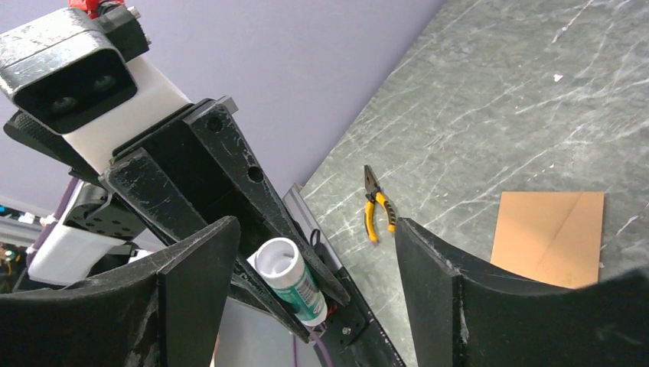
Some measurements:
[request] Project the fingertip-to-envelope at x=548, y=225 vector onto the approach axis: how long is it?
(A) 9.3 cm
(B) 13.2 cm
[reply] (B) 13.2 cm
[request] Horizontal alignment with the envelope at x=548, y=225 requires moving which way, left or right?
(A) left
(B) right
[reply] (B) right
